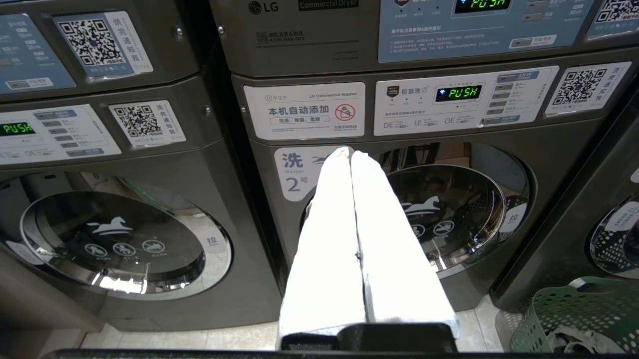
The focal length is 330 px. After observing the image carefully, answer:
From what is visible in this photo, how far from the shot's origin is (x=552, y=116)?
0.572 metres

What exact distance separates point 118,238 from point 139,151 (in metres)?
0.334

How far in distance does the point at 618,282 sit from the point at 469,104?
802mm

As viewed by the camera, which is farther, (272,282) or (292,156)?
(272,282)

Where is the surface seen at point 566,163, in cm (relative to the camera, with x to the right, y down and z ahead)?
(51.3, -4.1, 67.4)

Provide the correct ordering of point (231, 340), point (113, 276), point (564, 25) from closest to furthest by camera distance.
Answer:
1. point (564, 25)
2. point (113, 276)
3. point (231, 340)

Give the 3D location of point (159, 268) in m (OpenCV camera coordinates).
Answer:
(-0.450, 0.236, 0.909)

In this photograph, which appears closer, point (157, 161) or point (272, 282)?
point (157, 161)

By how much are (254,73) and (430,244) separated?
63.1 centimetres

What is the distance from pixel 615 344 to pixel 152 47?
146.6 cm

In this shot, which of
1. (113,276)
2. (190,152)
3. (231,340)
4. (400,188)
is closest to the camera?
(190,152)

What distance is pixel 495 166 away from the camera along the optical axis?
666 millimetres

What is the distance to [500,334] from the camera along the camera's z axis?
1152mm

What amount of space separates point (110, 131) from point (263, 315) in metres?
0.850

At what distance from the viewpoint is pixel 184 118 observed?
1.847 feet

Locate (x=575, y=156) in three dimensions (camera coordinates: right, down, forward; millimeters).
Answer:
(519, -54, 658)

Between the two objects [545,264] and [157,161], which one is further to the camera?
[545,264]

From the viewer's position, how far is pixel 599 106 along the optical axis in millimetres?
566

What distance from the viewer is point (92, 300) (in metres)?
1.050

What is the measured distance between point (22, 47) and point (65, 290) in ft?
2.815

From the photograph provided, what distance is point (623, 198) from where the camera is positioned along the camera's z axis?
2.359 feet

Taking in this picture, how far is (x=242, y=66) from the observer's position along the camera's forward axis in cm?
49.2

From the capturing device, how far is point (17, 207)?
0.710 m
